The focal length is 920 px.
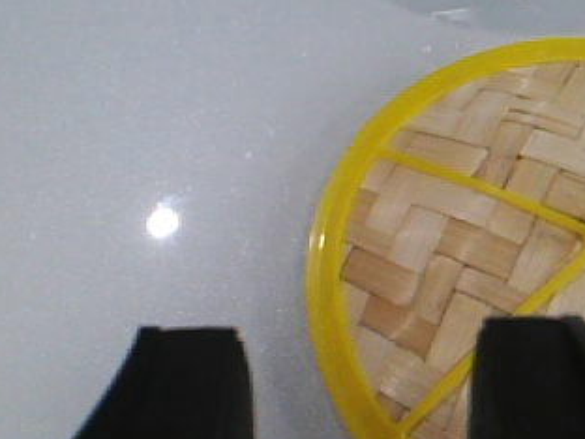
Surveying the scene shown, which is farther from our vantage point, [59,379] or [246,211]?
[246,211]

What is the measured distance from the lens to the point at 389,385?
333 mm

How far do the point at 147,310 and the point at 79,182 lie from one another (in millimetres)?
71

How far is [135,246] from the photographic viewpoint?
0.398 m

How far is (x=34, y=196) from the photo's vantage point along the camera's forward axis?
415 mm

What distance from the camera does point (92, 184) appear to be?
41.5 centimetres

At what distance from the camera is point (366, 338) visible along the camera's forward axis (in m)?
0.342

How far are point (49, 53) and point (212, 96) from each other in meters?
0.088

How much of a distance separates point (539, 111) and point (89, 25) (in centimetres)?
22.7

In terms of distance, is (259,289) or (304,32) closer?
(259,289)

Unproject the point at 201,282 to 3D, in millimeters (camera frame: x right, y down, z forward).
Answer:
(-37, 26, 386)

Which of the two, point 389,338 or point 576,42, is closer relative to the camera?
point 389,338

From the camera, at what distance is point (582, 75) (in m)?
0.382

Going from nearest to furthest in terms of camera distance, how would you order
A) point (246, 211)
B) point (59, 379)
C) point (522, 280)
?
point (522, 280), point (59, 379), point (246, 211)

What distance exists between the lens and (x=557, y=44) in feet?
1.305

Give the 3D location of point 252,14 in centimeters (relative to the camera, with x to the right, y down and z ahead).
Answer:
(-2.0, -10.1, 45.1)

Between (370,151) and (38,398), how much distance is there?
0.162 meters

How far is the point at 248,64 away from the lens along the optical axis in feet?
1.434

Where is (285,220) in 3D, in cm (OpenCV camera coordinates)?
(-0.3, 0.0, 39.5)

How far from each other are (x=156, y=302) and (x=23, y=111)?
0.123 m

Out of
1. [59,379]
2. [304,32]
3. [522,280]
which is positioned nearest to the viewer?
[522,280]

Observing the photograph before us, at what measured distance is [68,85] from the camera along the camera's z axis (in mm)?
443

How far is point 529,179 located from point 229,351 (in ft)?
0.863
